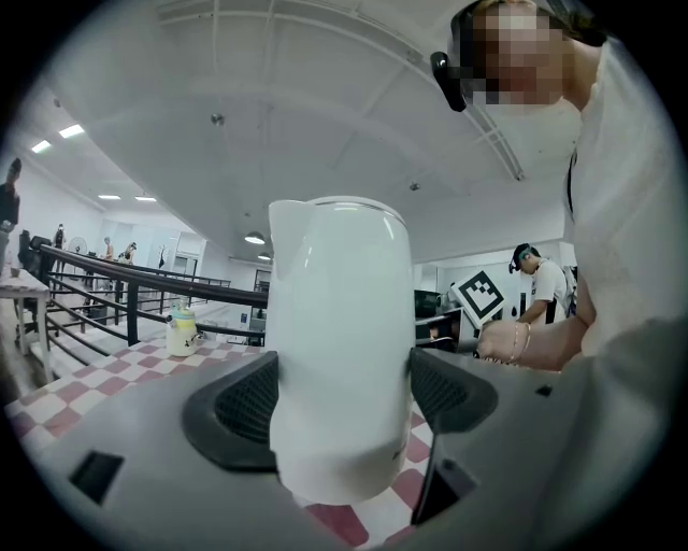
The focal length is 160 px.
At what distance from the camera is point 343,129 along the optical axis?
2.026 meters

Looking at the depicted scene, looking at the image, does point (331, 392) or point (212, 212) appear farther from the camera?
point (212, 212)

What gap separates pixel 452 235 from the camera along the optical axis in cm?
337.1

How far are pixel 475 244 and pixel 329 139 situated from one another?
137.95 inches

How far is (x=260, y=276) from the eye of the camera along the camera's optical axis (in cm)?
675.0

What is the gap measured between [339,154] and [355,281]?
320.3 centimetres

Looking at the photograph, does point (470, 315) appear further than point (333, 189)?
No

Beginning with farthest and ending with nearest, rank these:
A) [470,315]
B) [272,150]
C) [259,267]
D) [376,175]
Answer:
[259,267] > [376,175] > [272,150] > [470,315]

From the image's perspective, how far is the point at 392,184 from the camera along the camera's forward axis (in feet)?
9.984

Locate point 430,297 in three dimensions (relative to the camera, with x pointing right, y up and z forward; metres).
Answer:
(0.579, -0.162, 1.022)

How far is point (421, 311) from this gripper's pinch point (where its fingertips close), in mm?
1050

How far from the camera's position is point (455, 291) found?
0.194 metres

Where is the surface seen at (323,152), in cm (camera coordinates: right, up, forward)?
(-38.8, 213.2, 244.7)

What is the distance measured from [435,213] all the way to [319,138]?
3.154 meters

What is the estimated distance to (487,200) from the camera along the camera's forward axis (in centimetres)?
255.1

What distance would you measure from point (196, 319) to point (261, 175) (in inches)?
162.69

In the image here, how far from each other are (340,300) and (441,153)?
3375 millimetres

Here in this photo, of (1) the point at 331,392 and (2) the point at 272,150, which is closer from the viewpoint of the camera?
(1) the point at 331,392

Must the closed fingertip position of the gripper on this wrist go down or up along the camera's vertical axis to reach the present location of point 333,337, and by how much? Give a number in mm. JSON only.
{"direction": "up", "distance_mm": 22}

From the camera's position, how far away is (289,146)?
7.557 feet

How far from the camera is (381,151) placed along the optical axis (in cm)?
235.1

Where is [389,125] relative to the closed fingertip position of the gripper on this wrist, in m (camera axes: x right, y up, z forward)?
(0.657, 2.275, 1.771)

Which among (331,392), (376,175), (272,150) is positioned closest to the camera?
(331,392)

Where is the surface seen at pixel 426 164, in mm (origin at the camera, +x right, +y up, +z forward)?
(1472, 1996, 2444)

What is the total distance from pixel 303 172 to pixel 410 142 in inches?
80.47

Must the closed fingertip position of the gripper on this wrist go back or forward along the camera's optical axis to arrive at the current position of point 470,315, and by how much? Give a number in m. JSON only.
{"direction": "forward", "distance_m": 0.063}

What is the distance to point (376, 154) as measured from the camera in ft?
7.928
